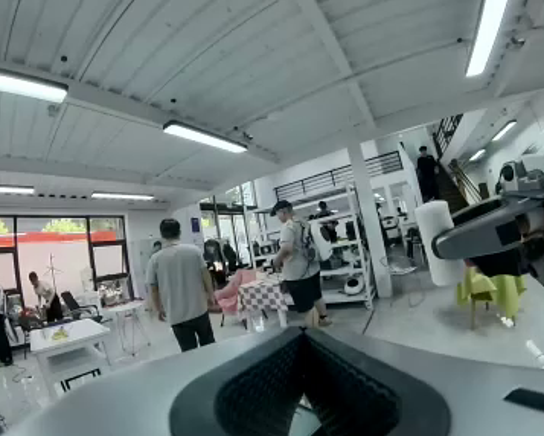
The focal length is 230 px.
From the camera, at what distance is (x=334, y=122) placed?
10.994 ft

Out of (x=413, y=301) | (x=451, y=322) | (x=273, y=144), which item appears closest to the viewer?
(x=451, y=322)

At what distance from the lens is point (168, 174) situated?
432.3cm

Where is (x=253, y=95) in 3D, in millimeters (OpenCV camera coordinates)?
(-236, -1393, 2448)

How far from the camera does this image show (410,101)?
2870 millimetres

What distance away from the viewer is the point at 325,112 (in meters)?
3.007

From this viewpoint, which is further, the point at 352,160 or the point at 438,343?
the point at 352,160

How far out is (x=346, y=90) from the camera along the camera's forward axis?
2.522 meters

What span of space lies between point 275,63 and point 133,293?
5718 mm

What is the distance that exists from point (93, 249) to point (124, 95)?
4.170 m

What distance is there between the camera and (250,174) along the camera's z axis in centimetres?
473.2

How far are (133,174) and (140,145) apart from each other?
104.9cm

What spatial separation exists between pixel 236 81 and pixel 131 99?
43.15 inches

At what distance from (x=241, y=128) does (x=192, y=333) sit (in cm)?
255.9

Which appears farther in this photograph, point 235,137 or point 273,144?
point 273,144

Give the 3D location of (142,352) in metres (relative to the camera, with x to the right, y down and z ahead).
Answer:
(-1.917, 1.930, 2.920)

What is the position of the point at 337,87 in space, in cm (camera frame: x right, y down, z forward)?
(69.6, -146.1, 227.5)

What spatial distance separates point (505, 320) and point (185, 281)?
2.985 metres

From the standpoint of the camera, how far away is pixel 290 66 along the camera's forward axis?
2.041m

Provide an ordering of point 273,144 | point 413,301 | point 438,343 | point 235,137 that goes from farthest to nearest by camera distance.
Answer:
point 273,144, point 235,137, point 413,301, point 438,343

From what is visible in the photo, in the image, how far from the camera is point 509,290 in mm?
1272

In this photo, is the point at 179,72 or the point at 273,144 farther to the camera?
the point at 273,144

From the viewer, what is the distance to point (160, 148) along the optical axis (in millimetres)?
3271
